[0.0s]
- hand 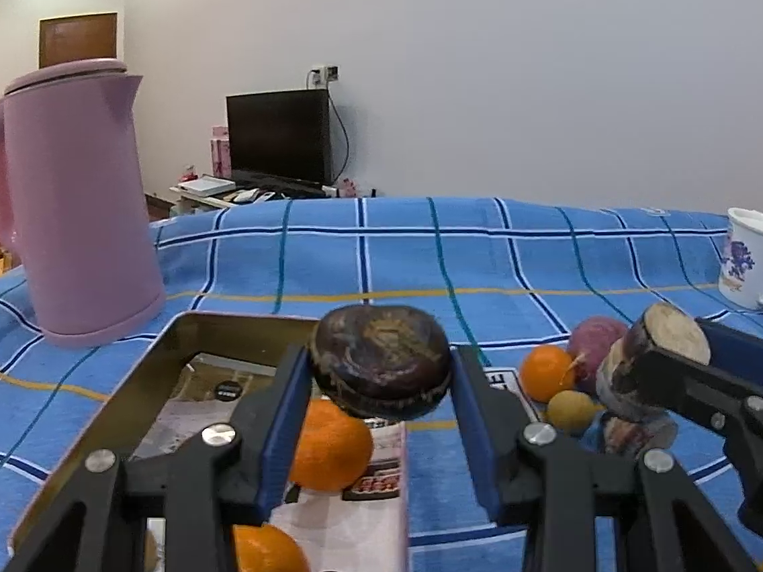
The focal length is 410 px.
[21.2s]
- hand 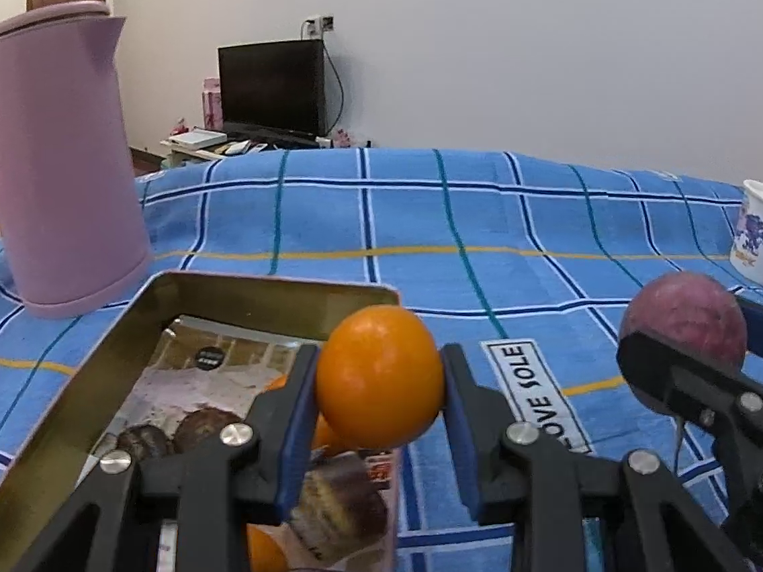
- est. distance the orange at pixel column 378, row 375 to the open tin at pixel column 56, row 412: 150 millimetres
